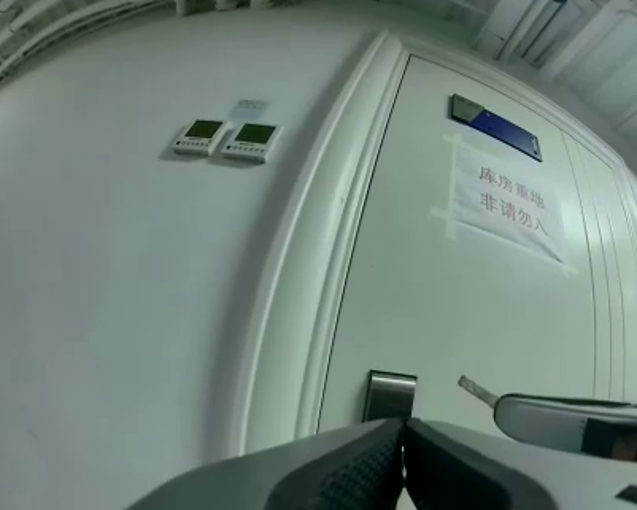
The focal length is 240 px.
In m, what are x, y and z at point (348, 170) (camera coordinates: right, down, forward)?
(0.047, -0.145, 0.413)

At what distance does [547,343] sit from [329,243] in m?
0.433

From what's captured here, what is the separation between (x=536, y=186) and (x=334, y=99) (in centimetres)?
50.5

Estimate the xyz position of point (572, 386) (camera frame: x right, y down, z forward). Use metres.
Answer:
(0.473, 0.240, 0.241)

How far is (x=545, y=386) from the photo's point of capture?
25.2 centimetres

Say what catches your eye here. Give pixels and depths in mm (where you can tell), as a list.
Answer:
- key [475, 390]
- lock plate [393, 393]: 275 mm

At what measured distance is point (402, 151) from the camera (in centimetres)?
45.0

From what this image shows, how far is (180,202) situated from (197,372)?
0.894 feet

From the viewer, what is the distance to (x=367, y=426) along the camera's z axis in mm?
82

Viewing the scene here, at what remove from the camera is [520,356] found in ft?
0.922

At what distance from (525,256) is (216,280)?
539 millimetres

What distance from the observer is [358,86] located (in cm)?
49.6

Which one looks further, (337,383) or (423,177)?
(423,177)

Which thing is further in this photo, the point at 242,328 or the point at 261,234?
the point at 261,234

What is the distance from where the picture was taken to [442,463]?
54mm

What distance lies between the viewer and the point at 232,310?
335mm

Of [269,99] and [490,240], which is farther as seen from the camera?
[269,99]

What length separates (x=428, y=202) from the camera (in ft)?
1.316
